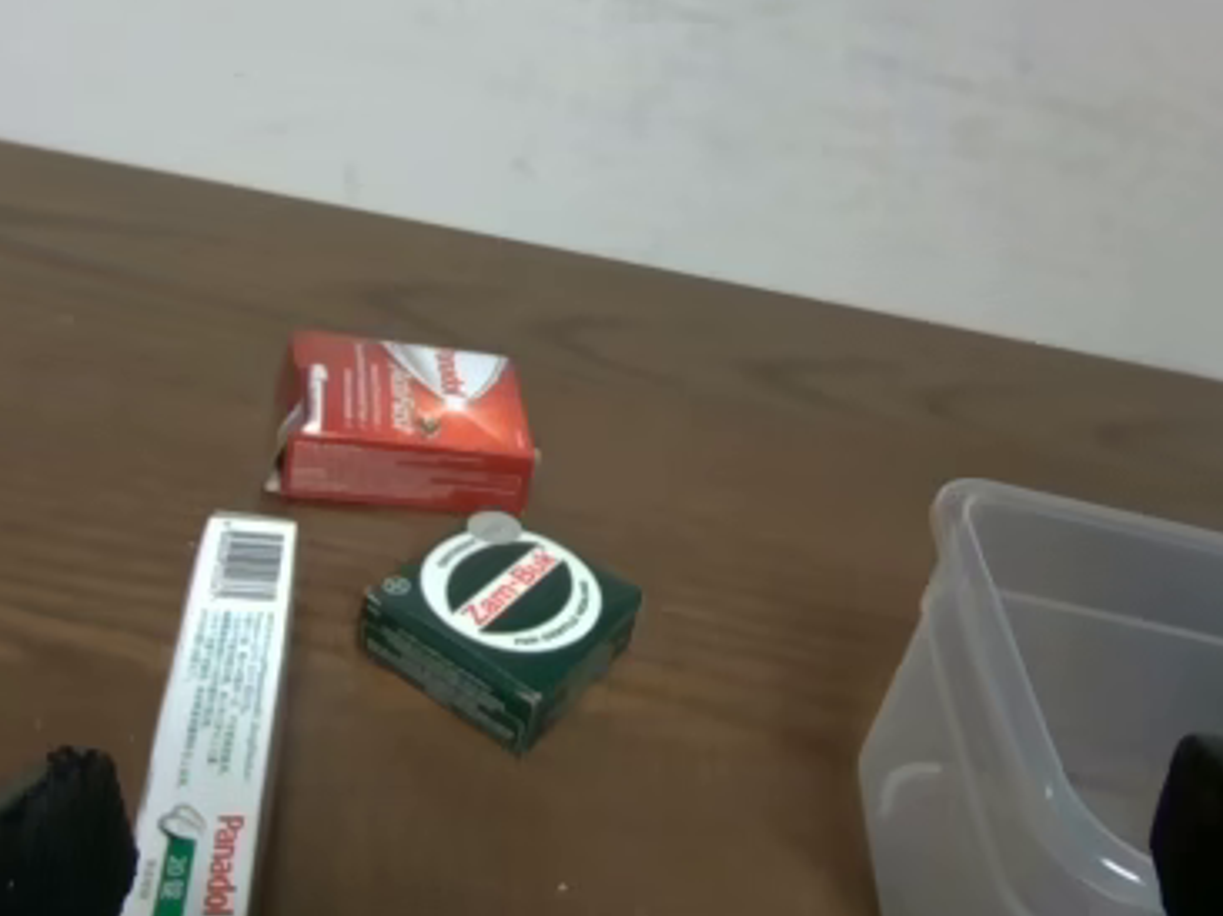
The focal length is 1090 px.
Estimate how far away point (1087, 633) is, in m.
0.313
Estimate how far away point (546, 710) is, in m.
0.310
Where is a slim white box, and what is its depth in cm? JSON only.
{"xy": [218, 763], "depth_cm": 22.6}
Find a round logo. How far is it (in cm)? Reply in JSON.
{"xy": [502, 623], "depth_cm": 32.0}
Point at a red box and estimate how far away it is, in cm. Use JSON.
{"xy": [402, 426], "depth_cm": 38.1}
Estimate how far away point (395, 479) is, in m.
0.383
